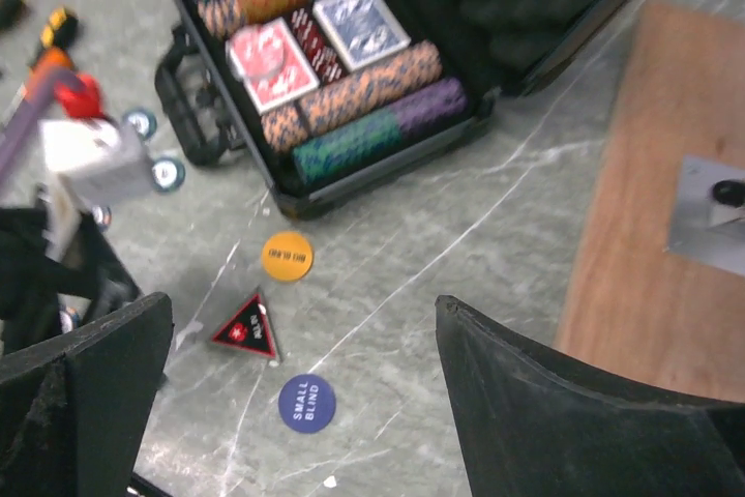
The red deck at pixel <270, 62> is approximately 69 millimetres in width.
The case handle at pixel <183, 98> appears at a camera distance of 451 millimetres.
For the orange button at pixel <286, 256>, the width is 49 millimetres.
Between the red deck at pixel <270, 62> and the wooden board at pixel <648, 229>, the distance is 383 millimetres.
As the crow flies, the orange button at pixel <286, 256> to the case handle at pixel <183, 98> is 193 millimetres.
